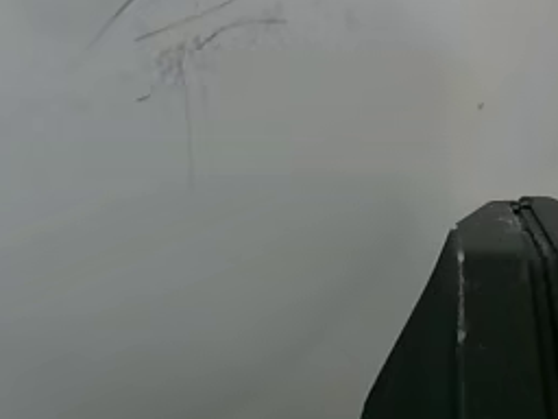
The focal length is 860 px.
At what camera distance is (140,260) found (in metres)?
0.10

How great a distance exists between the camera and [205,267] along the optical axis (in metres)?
0.10

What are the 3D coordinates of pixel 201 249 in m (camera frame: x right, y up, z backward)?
(-0.009, -0.005, -0.105)

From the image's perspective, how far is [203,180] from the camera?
99mm

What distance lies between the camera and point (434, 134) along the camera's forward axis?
11.4 cm

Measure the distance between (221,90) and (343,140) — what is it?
1.7cm

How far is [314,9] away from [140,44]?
0.86 inches

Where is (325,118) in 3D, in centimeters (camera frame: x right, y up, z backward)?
(0.6, 1.1, -10.4)

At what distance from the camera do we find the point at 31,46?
0.282 feet

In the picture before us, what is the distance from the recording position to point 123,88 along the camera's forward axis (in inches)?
3.60

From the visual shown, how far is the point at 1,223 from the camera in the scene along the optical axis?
8.7cm

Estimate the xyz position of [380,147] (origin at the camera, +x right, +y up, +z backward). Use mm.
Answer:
(13, 8, -109)

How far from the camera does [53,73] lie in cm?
8.7

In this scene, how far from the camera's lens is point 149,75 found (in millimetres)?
93
